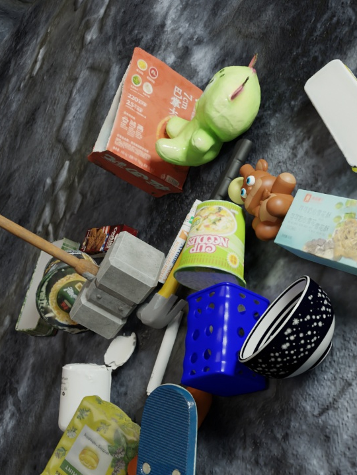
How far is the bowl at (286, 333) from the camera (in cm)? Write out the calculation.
Opposite edges: (322, 289), (257, 373)
Physical size parallel to the image plane ≈ 11.7 cm
Size in the image = √((322 − 257)² + (373 − 289)²) = 106 px
Focal length ≈ 610 px
Depth = focal length × physical size / size in the image = 610 × 11.7 / 106 = 67.3 cm
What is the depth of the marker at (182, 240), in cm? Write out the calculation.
Opposite edges: (200, 200), (159, 282)
Physical size parallel to the image plane ≈ 14.9 cm
Size in the image = √((200 − 159)² + (282 − 200)²) = 92 px
Depth = focal length × physical size / size in the image = 610 × 14.9 / 92 = 98.8 cm
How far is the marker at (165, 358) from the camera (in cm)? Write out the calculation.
Opposite edges: (177, 314), (151, 392)
Physical size parallel to the image plane ≈ 12.0 cm
Size in the image = √((177 − 151)² + (392 − 314)²) = 82 px
Depth = focal length × physical size / size in the image = 610 × 12.0 / 82 = 89.3 cm
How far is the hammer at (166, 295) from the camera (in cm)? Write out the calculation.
Opposite edges: (249, 139), (151, 327)
Physical size parallel to the image plane ≈ 32.3 cm
Size in the image = √((249 − 151)² + (327 − 139)²) = 212 px
Depth = focal length × physical size / size in the image = 610 × 32.3 / 212 = 92.9 cm
